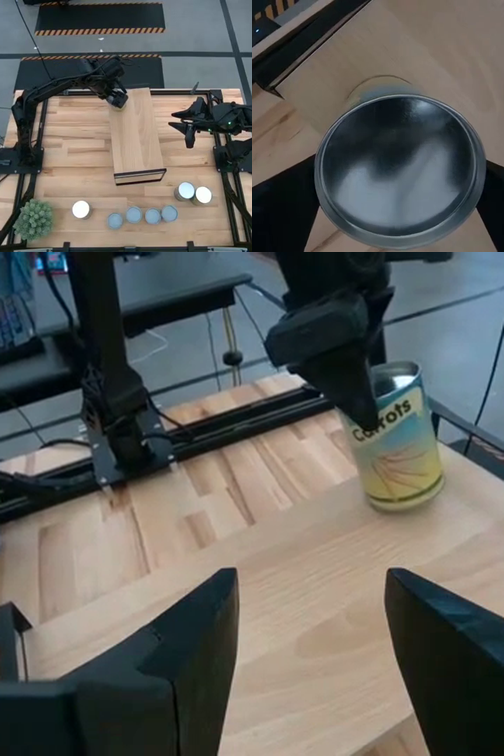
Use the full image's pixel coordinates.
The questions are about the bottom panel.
tool tip to the yellow-labelled can near (x=399, y=441) ... 25.6 centimeters
